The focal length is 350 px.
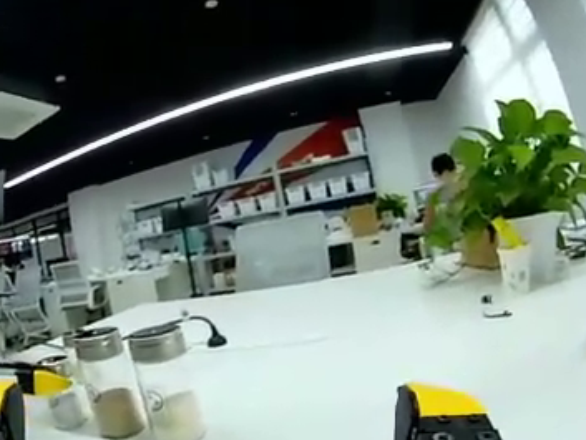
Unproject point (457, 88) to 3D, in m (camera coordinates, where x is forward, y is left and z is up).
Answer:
(4.337, -2.413, 1.811)

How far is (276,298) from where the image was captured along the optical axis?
1.041 meters

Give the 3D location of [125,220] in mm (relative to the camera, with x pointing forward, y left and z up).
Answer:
(5446, 2819, 12)

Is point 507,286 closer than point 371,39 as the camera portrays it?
Yes

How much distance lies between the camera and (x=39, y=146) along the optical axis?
3.687 meters

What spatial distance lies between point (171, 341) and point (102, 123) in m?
4.364

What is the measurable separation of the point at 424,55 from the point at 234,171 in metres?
3.457

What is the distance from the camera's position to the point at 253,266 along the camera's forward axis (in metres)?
1.668

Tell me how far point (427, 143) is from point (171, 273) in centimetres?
426.1

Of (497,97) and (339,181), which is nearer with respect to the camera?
(497,97)

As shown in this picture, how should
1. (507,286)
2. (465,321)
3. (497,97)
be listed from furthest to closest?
1. (497,97)
2. (507,286)
3. (465,321)

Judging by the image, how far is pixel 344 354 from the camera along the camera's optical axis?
49.4cm

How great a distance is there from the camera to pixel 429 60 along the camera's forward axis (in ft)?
14.117

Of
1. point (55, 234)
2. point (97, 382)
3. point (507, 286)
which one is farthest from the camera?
point (55, 234)

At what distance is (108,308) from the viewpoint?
3.428 metres

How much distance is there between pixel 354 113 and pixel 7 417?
18.860ft

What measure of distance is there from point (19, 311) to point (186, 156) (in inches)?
155.55

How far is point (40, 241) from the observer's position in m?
4.904

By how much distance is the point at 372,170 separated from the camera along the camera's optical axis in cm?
527.4

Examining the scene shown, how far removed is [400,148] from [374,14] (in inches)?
101.40

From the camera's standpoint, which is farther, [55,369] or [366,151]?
[366,151]

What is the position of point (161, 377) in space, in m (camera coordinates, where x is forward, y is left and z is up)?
(0.284, 0.116, -0.147)

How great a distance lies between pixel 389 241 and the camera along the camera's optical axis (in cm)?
297.2
